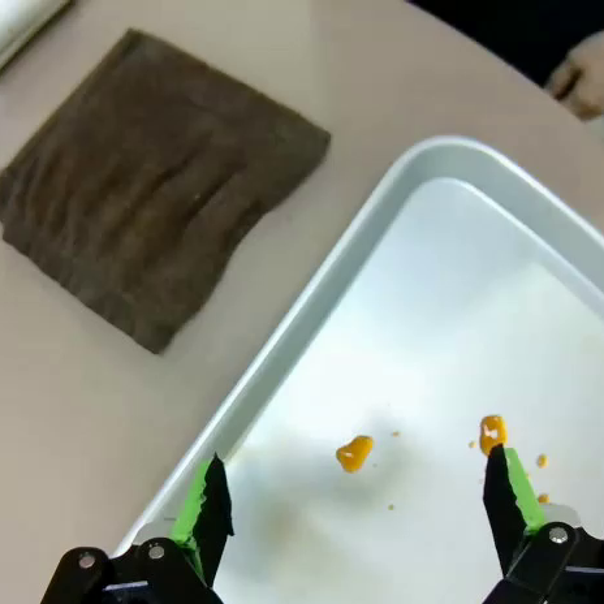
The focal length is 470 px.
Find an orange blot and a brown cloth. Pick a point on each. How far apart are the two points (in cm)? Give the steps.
Orange blot: at (350, 454), depth ≈ 23.9 cm
Brown cloth: at (130, 198), depth ≈ 25.6 cm
Gap in the image plane ≈ 18.5 cm
Depth gap = 25.6 - 23.9 = 1.7 cm
Straight-line distance = √(gap in the image plane² + depth gap²) = √(18.5² + 1.7²) = 18.6 cm
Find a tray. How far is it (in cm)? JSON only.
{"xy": [469, 300], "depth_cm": 25.1}
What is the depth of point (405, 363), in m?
0.246
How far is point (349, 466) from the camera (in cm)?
23.8
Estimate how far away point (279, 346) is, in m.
0.227
